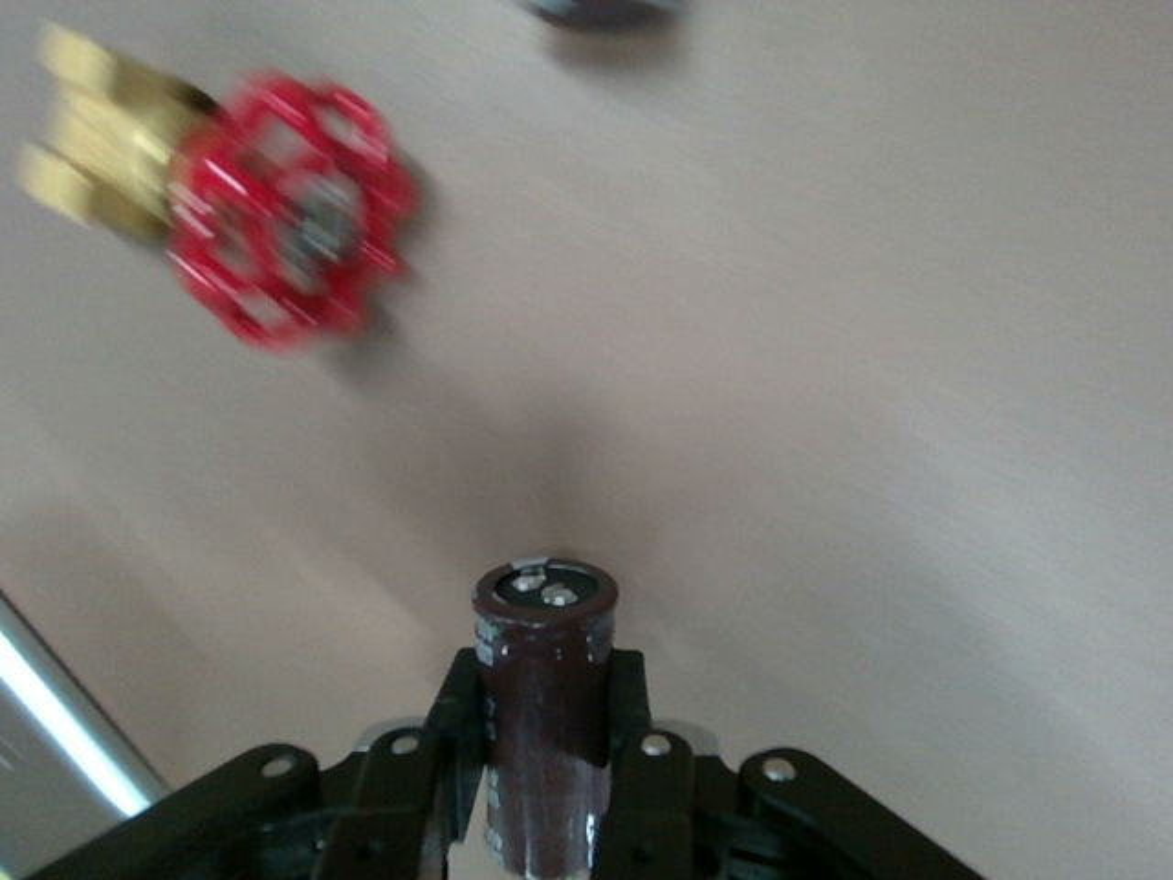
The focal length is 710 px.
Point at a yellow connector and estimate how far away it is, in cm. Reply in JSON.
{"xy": [123, 114], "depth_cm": 13.9}
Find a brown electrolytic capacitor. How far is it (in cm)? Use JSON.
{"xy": [543, 609], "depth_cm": 14.2}
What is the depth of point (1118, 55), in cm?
14.3
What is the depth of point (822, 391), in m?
0.164
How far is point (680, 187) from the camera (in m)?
0.155
